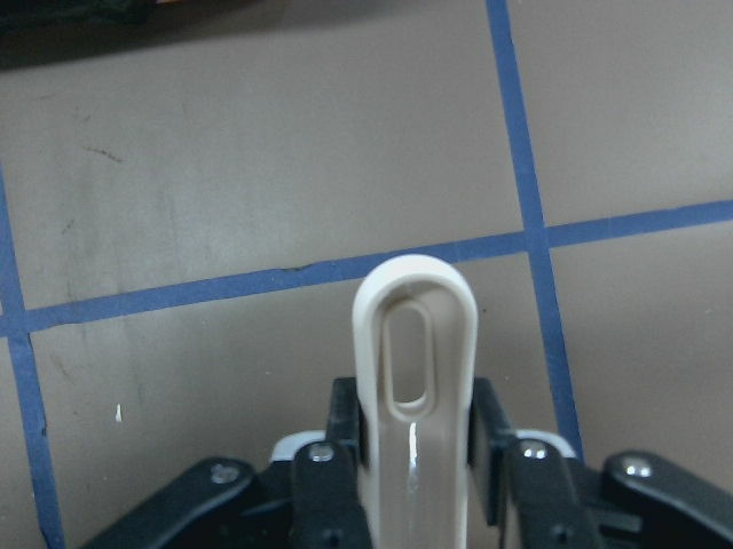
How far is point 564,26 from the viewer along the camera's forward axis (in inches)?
9.79

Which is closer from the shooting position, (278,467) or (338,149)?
(278,467)

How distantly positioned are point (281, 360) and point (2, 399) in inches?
4.96

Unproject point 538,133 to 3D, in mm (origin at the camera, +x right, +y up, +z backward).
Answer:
(75, 65, -247)

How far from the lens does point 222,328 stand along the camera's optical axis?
0.242 meters

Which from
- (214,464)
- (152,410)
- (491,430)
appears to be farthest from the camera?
(152,410)

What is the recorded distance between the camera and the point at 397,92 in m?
0.246

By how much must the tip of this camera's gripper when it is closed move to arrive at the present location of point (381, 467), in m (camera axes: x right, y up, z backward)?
(-0.009, -0.020, -0.001)

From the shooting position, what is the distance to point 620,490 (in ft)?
0.332

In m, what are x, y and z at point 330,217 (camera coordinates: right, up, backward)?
(-0.020, 0.025, -0.244)

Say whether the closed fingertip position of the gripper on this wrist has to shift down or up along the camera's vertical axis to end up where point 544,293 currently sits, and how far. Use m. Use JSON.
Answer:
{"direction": "up", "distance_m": 0.029}

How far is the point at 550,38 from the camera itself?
0.815 feet

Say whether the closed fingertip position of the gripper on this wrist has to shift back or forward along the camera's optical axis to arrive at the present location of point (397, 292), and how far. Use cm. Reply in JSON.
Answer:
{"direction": "back", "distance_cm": 2.0}

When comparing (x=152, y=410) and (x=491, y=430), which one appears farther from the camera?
(x=152, y=410)

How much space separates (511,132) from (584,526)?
0.200 m

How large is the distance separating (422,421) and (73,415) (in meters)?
0.171

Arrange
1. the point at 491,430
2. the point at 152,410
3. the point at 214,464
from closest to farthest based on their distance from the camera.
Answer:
the point at 214,464 < the point at 491,430 < the point at 152,410

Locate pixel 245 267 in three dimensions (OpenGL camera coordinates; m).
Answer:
(-0.059, 0.003, -0.243)

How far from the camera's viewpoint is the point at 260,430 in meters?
0.241

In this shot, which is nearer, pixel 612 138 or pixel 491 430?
pixel 491 430

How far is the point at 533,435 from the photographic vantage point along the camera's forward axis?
0.414 ft

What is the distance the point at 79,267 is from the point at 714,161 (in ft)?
0.970

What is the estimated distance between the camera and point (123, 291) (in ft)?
0.792

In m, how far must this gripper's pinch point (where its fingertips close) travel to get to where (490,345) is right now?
0.094

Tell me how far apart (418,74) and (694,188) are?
0.138 m

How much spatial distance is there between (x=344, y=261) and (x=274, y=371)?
0.059 metres

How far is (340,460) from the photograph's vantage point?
10.7 centimetres
